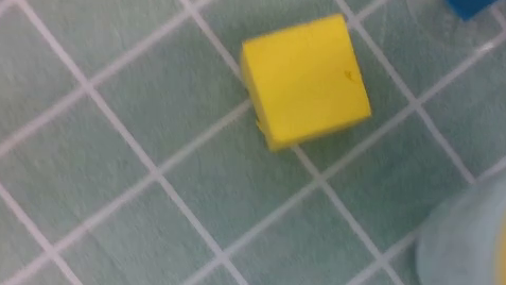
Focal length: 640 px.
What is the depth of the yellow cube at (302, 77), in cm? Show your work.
Physical size ~ 3.9 cm
Opposite edges: (287, 28), (320, 134)
Size in the image = sqrt((320 - 287)**2 + (134 - 28)**2) = 111 px
Distance from the camera = focal length * physical size / size in the image = 640 * 3.9 / 111 = 22.5 cm
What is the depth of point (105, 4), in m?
0.256
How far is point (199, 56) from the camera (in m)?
0.259
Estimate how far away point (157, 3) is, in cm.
25.8
